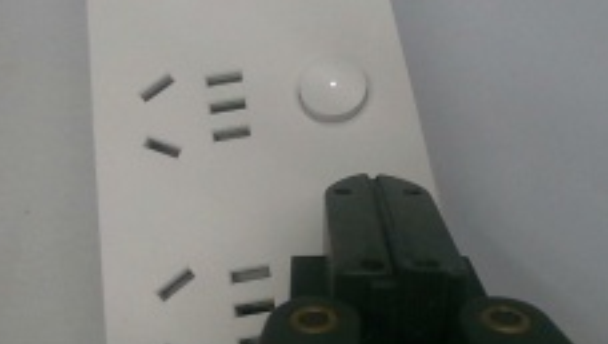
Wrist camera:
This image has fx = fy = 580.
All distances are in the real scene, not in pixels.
Tell me the distance between the spot at (54, 118) and the spot at (60, 286). Reply in plain English.
4 centimetres or so.
Is the spot at (81, 236) farther from the camera than the spot at (121, 281), or is it the other way around? Reply in plain English.
The spot at (81, 236) is deeper.
depth check: the spot at (60, 286) beyond the spot at (286, 236)?
yes
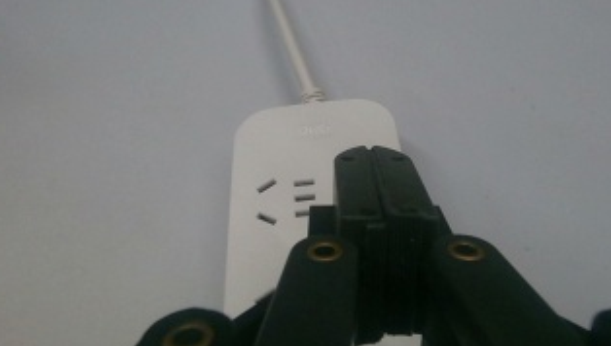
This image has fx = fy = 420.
Tell me the distance between the spot at (526, 109) and the spot at (43, 317). Reply in plain English.
23 centimetres or so.
Is the spot at (43, 317) farther from the camera than the spot at (106, 76), or is it the other way around? Reply in plain English.
The spot at (106, 76) is deeper.
depth check: the spot at (115, 2) beyond the spot at (57, 247)?
yes
